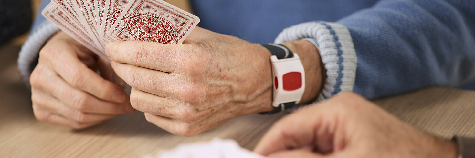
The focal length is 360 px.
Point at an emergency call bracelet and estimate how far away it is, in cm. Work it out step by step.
Position in the image: (285, 78)
Opposite edges: (284, 46), (287, 108)
Apparent size = sqrt((287 - 284)^2 + (108 - 46)^2) = 62 px
True size ≈ 6.1 cm
Distance from the camera = focal length * true size / apparent size = 360 * 6.1 / 62 = 35.4 cm
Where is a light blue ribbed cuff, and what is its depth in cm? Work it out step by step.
Position in the image: (329, 53)
Opposite edges: (306, 22), (352, 89)
Apparent size = sqrt((352 - 306)^2 + (89 - 22)^2) = 81 px
True size ≈ 8.2 cm
Distance from the camera = focal length * true size / apparent size = 360 * 8.2 / 81 = 36.4 cm
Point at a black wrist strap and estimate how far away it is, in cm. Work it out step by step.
Position in the image: (279, 55)
Opposite edges: (279, 44), (279, 111)
Apparent size = 111 - 44 = 67 px
True size ≈ 6.6 cm
Distance from the camera = focal length * true size / apparent size = 360 * 6.6 / 67 = 35.5 cm
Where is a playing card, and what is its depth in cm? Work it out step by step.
Position in the image: (68, 26)
Opposite edges: (46, 7), (106, 58)
Apparent size = sqrt((106 - 46)^2 + (58 - 7)^2) = 79 px
True size ≈ 7.3 cm
Distance from the camera = focal length * true size / apparent size = 360 * 7.3 / 79 = 33.3 cm
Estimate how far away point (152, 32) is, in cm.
30.3
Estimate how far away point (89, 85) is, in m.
0.35
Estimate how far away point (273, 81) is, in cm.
35.3
